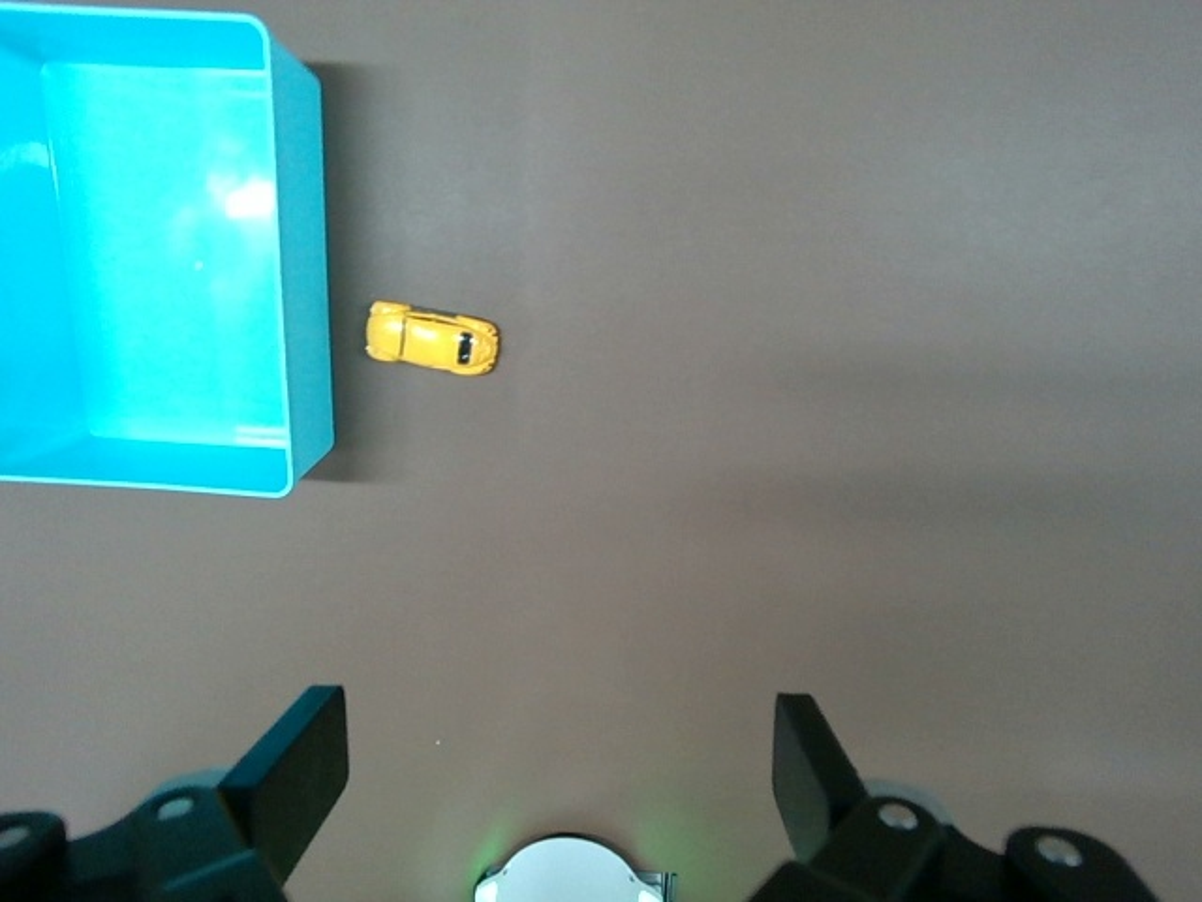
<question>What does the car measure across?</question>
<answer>0.045 m.</answer>
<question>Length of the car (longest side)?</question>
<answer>0.106 m.</answer>
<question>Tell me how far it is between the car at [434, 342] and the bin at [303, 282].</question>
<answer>0.106 m.</answer>
